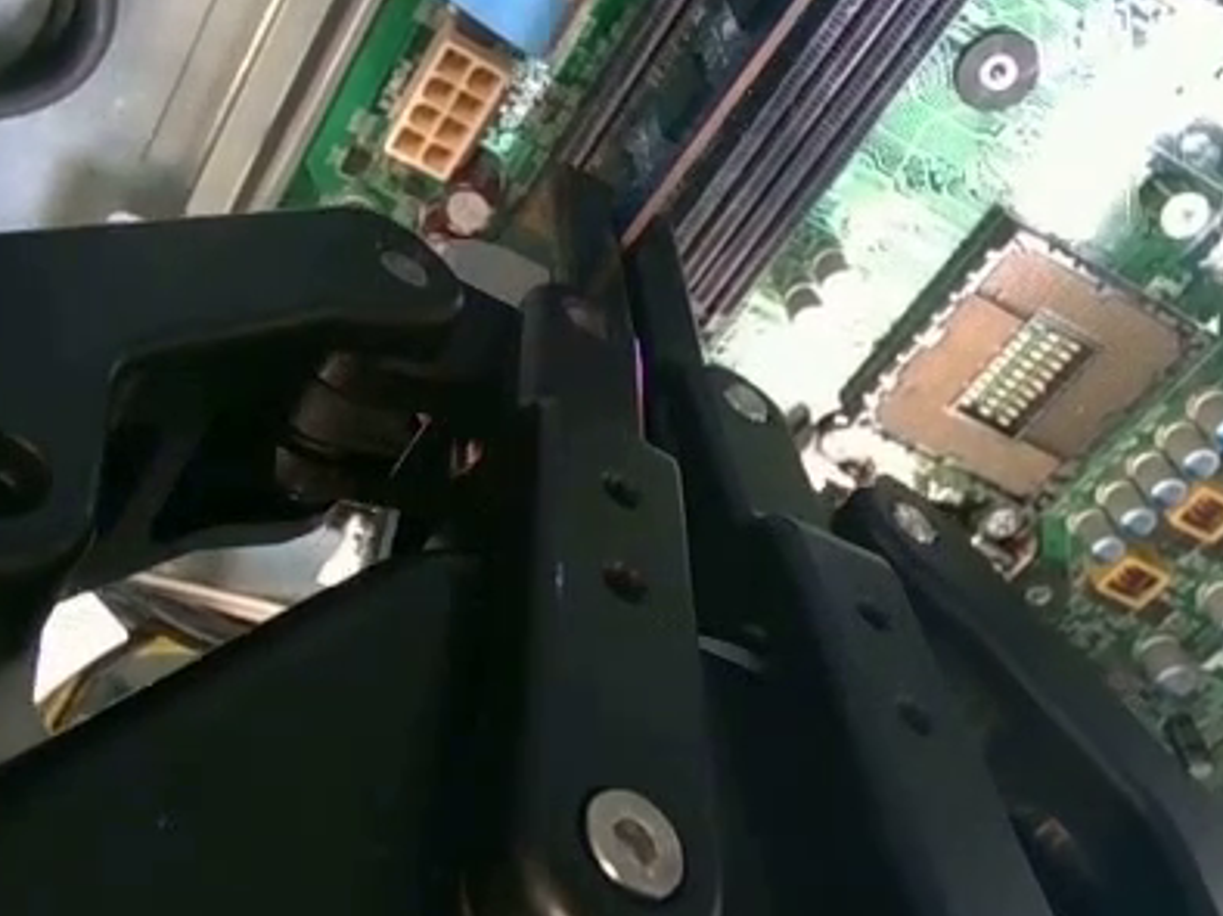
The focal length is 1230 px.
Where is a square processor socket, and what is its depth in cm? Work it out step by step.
Pixel: (1016, 380)
Edge pixels: (956, 460), (1093, 276)
Span in pixels = √((1093 − 956)² + (460 − 276)²) = 229 px
Actual span ≈ 3.8 cm
Distance = focal length × actual span / span in pixels = 1230 × 3.8 / 229 = 20.4 cm
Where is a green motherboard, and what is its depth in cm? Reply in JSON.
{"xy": [1146, 259], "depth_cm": 19.0}
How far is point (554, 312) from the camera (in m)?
0.121
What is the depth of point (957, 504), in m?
0.211
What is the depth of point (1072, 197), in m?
0.184
